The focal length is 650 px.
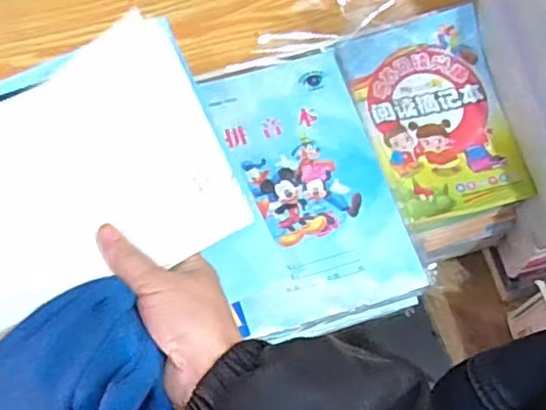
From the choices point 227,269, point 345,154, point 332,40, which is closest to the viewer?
point 227,269

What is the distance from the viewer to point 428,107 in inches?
26.20

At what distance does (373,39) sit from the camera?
69.0 centimetres

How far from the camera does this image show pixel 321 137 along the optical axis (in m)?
0.622

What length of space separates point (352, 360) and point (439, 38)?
0.447 m

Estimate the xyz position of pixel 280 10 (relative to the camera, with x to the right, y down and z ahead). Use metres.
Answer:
(0.008, -0.200, 0.736)

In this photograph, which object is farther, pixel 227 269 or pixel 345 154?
pixel 345 154

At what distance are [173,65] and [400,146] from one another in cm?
25.3

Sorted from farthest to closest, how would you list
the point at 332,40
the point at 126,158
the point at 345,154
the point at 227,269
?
the point at 332,40
the point at 345,154
the point at 227,269
the point at 126,158

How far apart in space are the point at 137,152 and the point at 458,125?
0.343 metres

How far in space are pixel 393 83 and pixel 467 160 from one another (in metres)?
0.108

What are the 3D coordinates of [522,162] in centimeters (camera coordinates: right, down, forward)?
(23.9, -3.8, 63.7)

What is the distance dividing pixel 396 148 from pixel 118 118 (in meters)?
0.281

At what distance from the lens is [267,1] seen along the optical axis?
74.3cm

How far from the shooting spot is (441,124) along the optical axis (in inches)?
25.86

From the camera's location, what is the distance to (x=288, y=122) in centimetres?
62.8

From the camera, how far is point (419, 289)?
0.570 metres

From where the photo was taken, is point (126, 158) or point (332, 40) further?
point (332, 40)

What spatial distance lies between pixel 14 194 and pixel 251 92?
0.260 metres

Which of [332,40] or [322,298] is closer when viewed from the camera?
[322,298]

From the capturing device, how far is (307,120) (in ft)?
2.063

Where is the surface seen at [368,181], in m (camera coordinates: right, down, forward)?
(0.087, -0.018, 0.603)

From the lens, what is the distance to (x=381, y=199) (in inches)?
23.47
